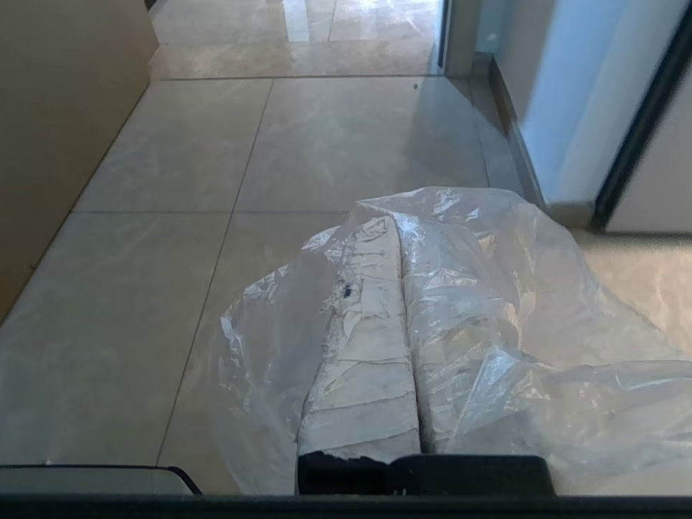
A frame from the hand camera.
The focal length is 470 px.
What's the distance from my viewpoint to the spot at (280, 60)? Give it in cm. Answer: about 157.5 centimetres
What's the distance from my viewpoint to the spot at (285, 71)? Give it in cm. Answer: about 152.3 centimetres
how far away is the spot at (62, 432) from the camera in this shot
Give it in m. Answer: about 0.786 metres
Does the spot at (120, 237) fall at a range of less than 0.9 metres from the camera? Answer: no
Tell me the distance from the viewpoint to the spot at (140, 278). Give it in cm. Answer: about 99.1 centimetres
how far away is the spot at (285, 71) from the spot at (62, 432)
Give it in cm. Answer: about 120.0 centimetres
